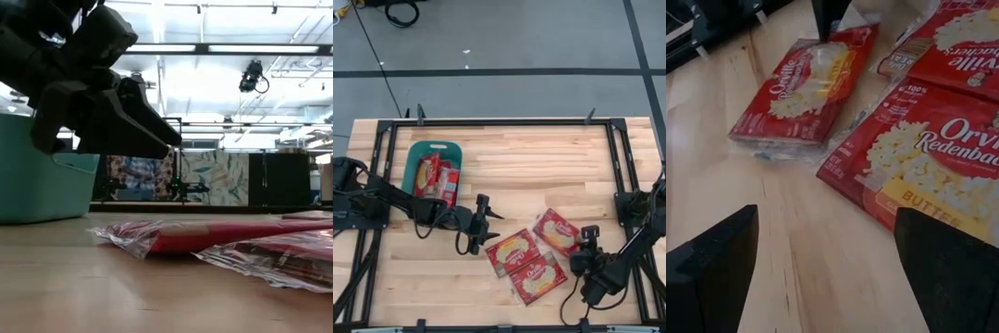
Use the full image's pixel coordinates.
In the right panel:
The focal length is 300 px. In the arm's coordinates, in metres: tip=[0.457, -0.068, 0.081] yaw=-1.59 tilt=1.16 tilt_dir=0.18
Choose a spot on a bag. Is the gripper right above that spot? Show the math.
Bag: at (988, 171)
Going straight down, the gripper lands at: (883, 296)
Error right in the picture ≈ 0.071 m
Error up in the picture ≈ 0.048 m
Picture right, in the arm's axes = (cos(yaw), sin(yaw)) = (cos(-1.59), sin(-1.59)) = (-0.019, -1.000)
Picture up, in the arm's axes = (-sin(yaw), cos(yaw)) = (1.000, -0.019)
Move = error right × picture right + error up × picture up = 0.071 × (-0.019, -1.000) + 0.048 × (1.000, -0.019) = (0.047, -0.072) m
Target = tip + move = (0.457, -0.068) + (0.047, -0.072) = (0.504, -0.140) m
Distance to move = √(0.047² + (-0.072)²) = 0.086 m
Lined up (within 0.02 m)? 0.086 ≥ 0.02, so no
